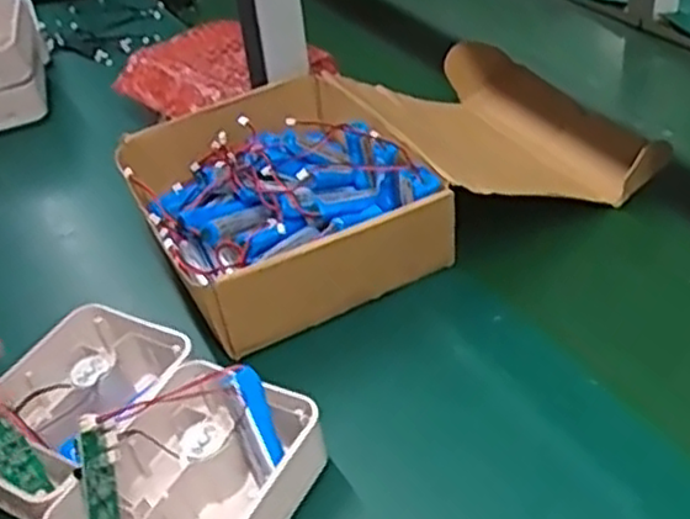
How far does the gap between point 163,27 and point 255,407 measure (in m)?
0.694

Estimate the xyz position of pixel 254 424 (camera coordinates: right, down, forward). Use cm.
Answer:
(-4.8, 8.7, 44.7)

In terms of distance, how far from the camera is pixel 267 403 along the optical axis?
459 mm

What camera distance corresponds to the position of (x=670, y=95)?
0.845 meters

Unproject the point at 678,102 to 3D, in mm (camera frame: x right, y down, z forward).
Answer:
(334, -157, 834)

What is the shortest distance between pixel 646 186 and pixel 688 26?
1.117ft

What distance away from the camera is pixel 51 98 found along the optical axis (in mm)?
866

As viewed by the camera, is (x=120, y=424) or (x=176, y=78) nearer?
(x=120, y=424)

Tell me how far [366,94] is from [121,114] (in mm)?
266

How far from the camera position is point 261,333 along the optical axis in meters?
0.543

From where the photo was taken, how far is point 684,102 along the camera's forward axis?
825mm

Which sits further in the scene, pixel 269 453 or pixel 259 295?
pixel 259 295

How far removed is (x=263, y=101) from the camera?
0.685m

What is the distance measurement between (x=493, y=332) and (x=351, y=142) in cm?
18.0

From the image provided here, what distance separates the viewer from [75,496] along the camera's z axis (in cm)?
44.0

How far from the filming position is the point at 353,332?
0.567 metres

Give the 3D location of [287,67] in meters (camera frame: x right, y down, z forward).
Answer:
(-0.048, -0.160, 0.703)

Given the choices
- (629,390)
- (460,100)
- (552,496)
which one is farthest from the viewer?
(460,100)

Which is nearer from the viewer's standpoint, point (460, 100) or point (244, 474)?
point (244, 474)

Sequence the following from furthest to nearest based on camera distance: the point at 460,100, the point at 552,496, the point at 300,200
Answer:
the point at 460,100 > the point at 300,200 > the point at 552,496

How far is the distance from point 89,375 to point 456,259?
252mm

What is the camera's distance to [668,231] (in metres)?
0.618

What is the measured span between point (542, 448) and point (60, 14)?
0.807 m
